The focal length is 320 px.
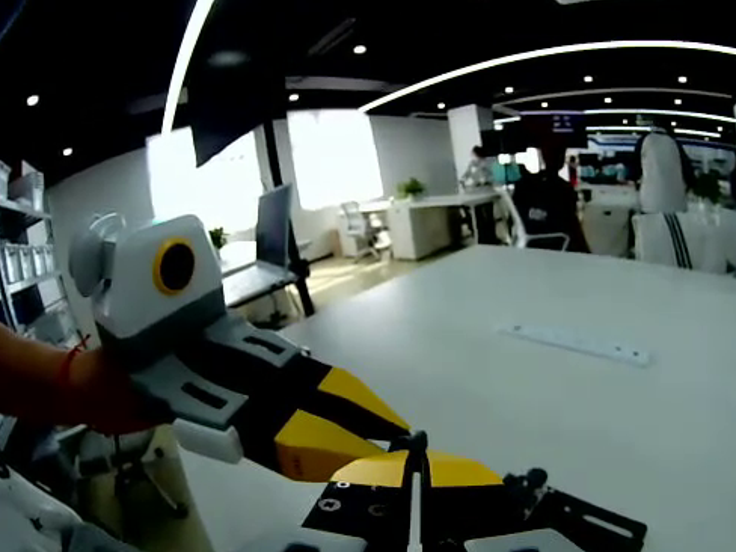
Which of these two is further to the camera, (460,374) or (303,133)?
(303,133)

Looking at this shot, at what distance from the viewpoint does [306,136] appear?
481.9 centimetres

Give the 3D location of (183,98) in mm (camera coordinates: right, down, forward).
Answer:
(-2416, -2277, 3142)

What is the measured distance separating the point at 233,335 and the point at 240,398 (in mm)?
51

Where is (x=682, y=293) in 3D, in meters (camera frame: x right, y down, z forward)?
(0.766, 0.022, 0.505)

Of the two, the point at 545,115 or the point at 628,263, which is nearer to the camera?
the point at 628,263

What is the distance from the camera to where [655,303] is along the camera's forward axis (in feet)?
1.64

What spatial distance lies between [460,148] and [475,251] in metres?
5.53

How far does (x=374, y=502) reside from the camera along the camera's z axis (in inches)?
2.60

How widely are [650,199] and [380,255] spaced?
3742 millimetres

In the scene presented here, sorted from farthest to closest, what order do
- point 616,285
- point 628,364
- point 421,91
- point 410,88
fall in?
point 421,91, point 410,88, point 616,285, point 628,364

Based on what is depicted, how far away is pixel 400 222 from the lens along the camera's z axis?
4.32 m

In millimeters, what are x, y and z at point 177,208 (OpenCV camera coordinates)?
(-2552, -926, 3669)

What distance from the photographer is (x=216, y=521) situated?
0.858ft

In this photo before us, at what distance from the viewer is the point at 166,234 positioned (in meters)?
0.13

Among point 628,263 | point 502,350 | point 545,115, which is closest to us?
point 502,350

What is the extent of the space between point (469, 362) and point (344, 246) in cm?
473.8

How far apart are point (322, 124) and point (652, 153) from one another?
15.497ft

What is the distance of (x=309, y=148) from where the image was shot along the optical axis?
4870mm

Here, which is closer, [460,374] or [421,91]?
[460,374]

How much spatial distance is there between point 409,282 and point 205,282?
0.81 m

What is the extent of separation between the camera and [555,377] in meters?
0.40

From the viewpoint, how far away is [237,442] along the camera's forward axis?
112mm
